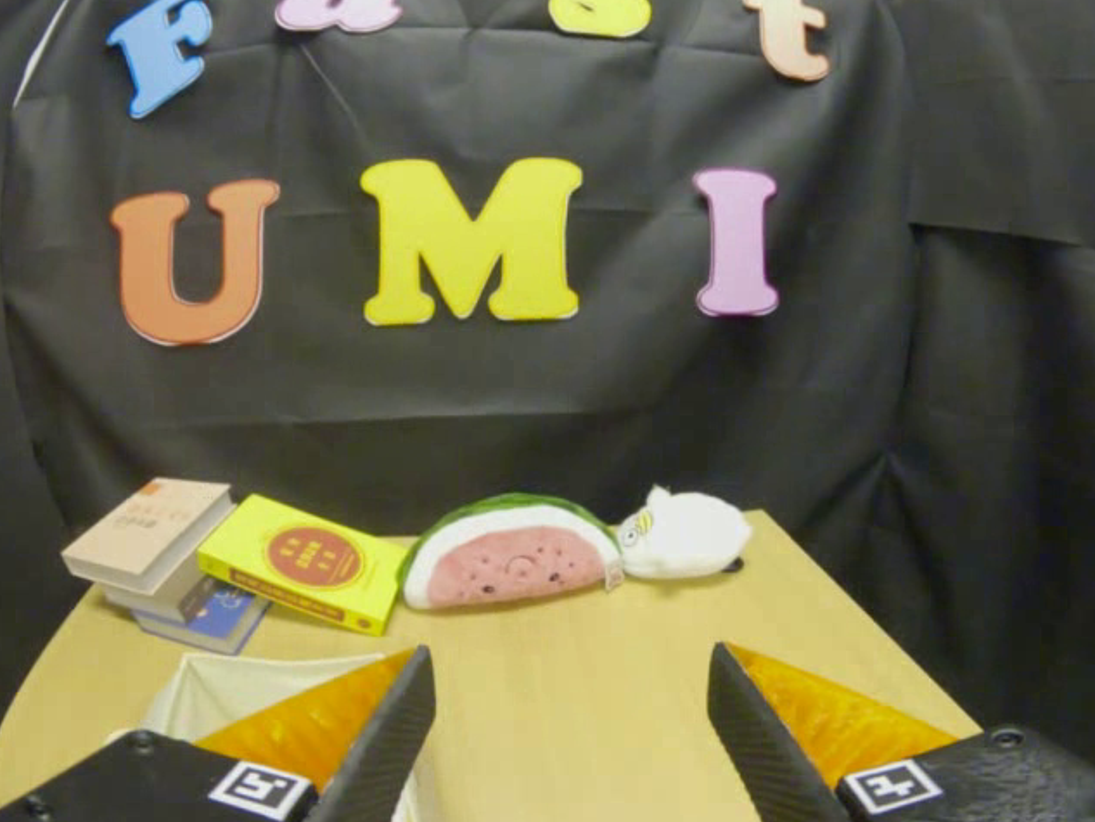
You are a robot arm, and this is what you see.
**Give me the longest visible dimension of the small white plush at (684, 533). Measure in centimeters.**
about 19.2 centimeters

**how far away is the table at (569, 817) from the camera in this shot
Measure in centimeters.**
about 36.5 centimeters

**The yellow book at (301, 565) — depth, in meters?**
about 0.626 meters

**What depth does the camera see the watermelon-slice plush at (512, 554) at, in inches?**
about 26.9 inches

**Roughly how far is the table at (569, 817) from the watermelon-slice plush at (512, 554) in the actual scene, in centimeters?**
about 38.7 centimeters

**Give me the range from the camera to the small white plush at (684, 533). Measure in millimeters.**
about 735 millimeters

